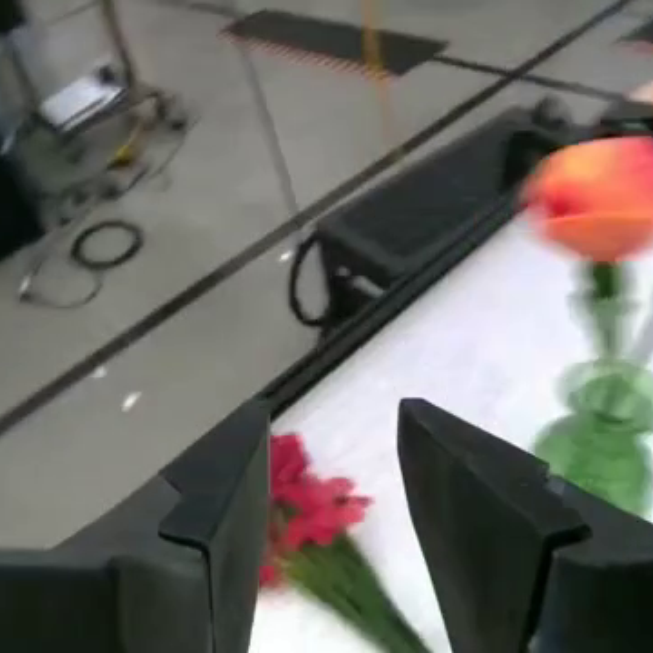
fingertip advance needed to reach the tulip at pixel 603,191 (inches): 2.7
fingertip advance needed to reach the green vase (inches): 7.3
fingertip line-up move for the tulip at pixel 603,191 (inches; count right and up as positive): [+3.1, +1.5]
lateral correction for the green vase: right
